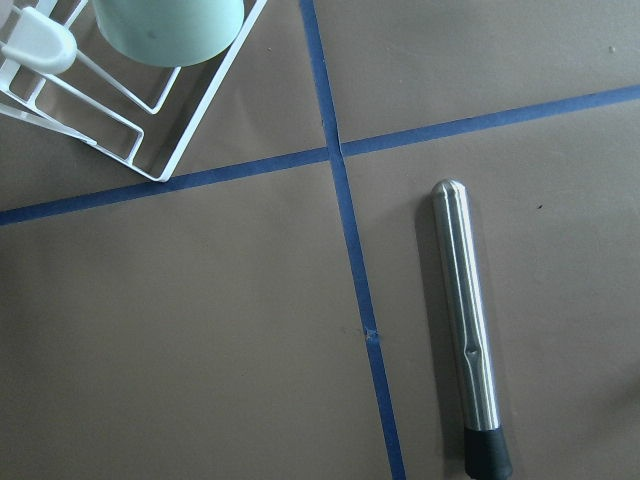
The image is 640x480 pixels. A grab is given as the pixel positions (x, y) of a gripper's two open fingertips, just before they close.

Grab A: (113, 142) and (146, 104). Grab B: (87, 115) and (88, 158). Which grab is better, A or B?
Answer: B

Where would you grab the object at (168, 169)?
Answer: [[65, 111], [144, 147]]

